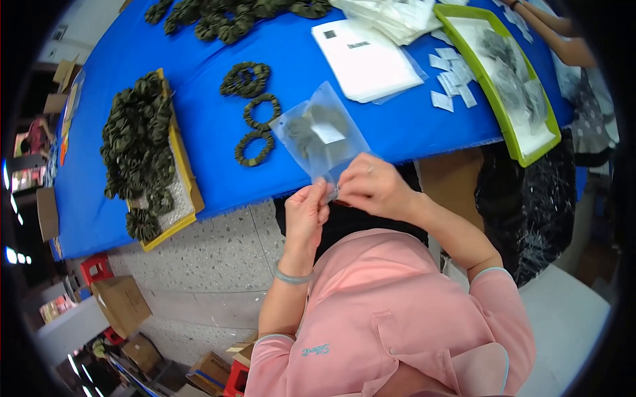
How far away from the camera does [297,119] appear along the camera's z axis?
0.300m

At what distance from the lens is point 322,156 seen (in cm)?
28.9

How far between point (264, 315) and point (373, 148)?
1.147 ft

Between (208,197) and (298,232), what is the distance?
8.38 inches

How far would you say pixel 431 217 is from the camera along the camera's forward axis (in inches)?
10.37

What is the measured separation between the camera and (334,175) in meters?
0.315

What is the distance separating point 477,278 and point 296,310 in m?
0.313

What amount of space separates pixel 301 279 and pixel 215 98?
39.1cm

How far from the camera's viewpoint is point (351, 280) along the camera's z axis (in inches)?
12.38

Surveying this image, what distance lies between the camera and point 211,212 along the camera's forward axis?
0.382m

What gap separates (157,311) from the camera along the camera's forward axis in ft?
5.139

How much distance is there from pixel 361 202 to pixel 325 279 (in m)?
0.165

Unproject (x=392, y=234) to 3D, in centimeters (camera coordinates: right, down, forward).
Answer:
(14.7, 6.6, 37.4)

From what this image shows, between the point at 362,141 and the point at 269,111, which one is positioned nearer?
the point at 362,141

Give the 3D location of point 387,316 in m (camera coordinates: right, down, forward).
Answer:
(0.083, 0.135, 0.201)

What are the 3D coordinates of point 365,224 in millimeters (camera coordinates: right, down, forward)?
(147, 71, 596)

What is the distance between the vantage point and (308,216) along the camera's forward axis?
29.5 cm

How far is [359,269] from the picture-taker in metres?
0.320

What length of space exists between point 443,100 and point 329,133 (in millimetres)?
243
